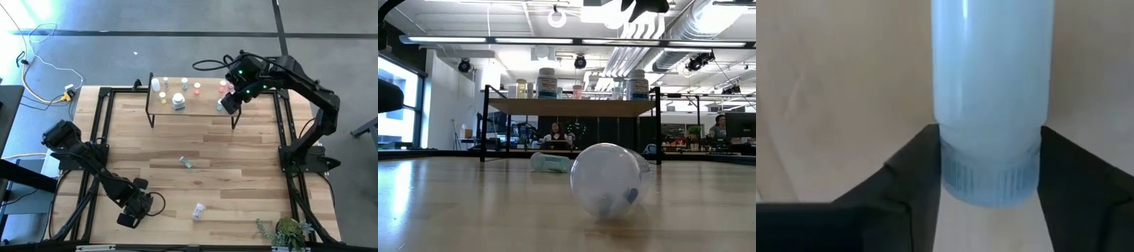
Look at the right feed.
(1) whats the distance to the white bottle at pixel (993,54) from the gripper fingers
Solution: 3.9 centimeters.
